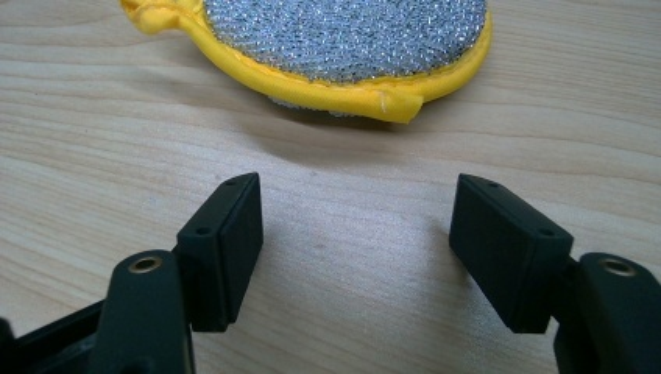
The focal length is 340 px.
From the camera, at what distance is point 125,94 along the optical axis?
0.452ft

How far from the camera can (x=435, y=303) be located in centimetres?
9.9

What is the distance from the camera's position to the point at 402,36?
0.11m

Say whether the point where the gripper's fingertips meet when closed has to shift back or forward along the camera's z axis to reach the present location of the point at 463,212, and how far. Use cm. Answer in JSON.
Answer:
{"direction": "back", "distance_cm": 2.6}

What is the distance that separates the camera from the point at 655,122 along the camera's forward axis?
0.436ft

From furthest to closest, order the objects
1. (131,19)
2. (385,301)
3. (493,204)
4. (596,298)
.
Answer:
1. (131,19)
2. (385,301)
3. (493,204)
4. (596,298)

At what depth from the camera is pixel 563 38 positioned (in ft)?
0.51

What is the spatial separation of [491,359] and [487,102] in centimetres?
9.5

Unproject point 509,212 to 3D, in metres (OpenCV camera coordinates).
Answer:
(0.038, 0.006, 0.071)

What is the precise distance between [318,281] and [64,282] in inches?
3.04

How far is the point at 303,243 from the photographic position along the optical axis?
108 mm

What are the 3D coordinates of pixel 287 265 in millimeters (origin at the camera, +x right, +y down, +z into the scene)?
(-13, 24, 105)

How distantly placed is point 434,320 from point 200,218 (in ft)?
0.23

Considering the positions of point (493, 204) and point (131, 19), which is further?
point (131, 19)

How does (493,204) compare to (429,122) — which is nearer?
(493,204)

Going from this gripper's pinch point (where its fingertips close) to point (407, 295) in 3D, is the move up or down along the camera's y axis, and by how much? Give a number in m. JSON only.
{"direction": "down", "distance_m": 0.026}

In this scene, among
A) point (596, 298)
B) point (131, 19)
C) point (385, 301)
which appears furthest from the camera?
point (131, 19)

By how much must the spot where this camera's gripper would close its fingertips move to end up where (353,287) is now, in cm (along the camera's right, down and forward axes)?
(-0.2, 2.4, -1.1)

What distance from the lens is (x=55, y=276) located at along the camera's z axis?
10.3 centimetres

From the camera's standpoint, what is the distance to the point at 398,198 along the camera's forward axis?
0.378 ft

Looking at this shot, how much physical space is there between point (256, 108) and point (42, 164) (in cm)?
7.9

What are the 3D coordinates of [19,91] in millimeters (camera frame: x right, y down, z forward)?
(-128, -39, 139)

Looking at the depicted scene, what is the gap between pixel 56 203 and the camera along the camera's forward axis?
0.376ft

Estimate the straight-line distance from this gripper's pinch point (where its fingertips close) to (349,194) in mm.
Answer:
6

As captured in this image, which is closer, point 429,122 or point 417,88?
point 417,88

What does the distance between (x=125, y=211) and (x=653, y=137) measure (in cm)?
19.6
